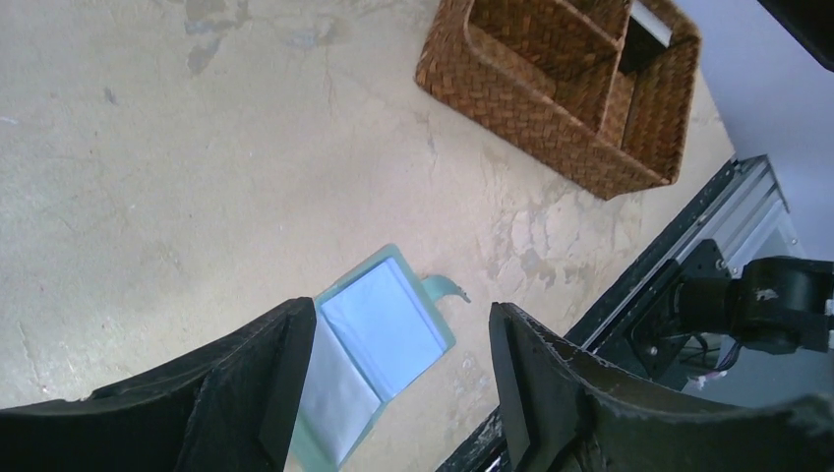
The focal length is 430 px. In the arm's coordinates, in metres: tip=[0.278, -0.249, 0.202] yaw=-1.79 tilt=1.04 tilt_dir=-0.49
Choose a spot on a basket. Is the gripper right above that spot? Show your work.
Basket: at (548, 68)
Spot straight below the gripper: (306, 301)
Gap right in the picture ≈ 0.231 m
Gap up in the picture ≈ 0.238 m
Picture right, in the arm's axes = (cos(yaw), sin(yaw)) = (cos(-1.79), sin(-1.79)) = (-0.217, -0.976)
Picture up, in the arm's axes = (-sin(yaw), cos(yaw)) = (0.976, -0.217)
Move = gap right × picture right + gap up × picture up = 0.231 × (-0.217, -0.976) + 0.238 × (0.976, -0.217) = (0.182, -0.277) m
New position = tip + move = (0.278, -0.249) + (0.182, -0.277) = (0.460, -0.526) m
Length of the move = √(0.182² + (-0.277)²) = 0.331 m
Lined up (within 0.02 m)? 0.331 ≥ 0.02, so no
